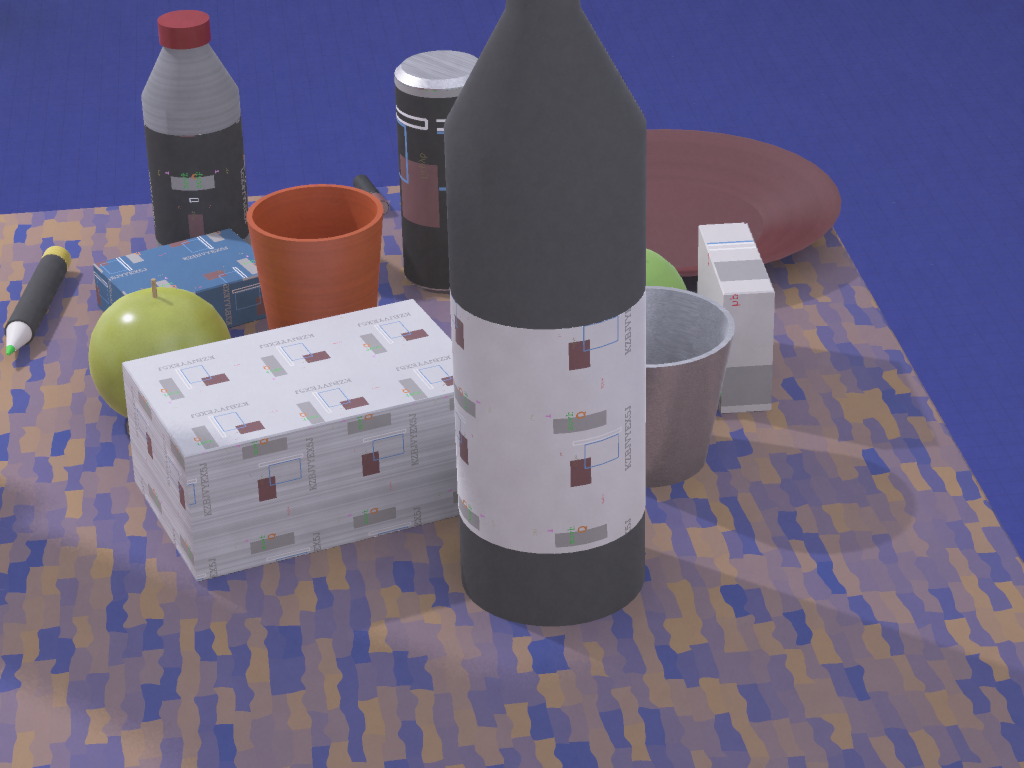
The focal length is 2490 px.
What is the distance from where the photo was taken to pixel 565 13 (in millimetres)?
1041

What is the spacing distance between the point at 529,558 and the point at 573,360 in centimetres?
10.4

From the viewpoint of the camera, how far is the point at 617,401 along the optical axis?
3.633 ft

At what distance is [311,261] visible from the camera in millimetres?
1296

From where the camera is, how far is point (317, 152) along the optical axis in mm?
3936

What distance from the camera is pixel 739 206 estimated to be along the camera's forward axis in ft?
5.063

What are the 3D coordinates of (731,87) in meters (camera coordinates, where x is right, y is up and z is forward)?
(0.365, 0.493, 4.135)

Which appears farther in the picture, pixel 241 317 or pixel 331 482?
pixel 241 317

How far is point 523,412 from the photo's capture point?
1.099 m

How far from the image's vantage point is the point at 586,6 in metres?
4.490

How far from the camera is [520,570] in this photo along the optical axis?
3.739 ft

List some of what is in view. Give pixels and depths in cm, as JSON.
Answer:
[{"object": "cup", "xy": [316, 265], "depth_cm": 129.8}]

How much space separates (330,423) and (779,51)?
3.194m

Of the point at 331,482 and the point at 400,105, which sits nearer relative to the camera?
the point at 331,482

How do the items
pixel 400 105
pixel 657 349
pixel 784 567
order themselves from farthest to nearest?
pixel 400 105
pixel 657 349
pixel 784 567

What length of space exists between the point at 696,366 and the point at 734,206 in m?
0.344

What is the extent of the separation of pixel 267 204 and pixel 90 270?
199 mm

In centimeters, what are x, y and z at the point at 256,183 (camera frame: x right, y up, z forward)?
(-39.4, 30.9, 383.5)
